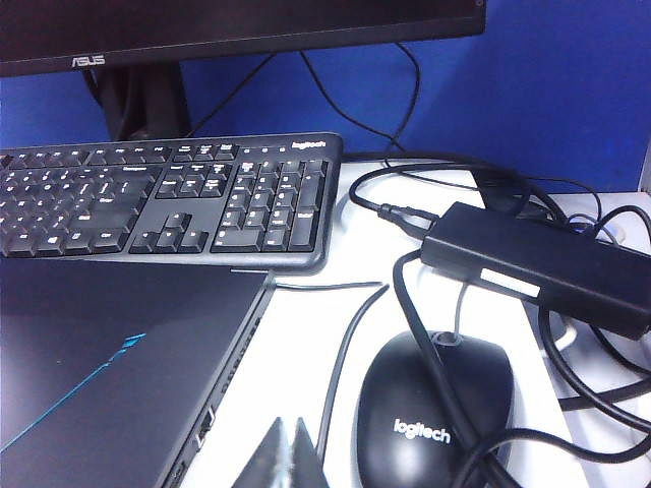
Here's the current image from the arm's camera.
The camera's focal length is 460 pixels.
Input: Which one is farther, camera-wise: the Logitech mouse seen at column 433, row 412 or the point at column 130, row 371?
Output: That's the point at column 130, row 371.
Input: From where the camera stands, is the point at column 490, row 419 or the point at column 209, row 157 closer?
Output: That's the point at column 490, row 419.
Input: Which object lies further away from the lens, the point at column 293, row 39 or the point at column 408, row 130?
Output: Farther: the point at column 408, row 130
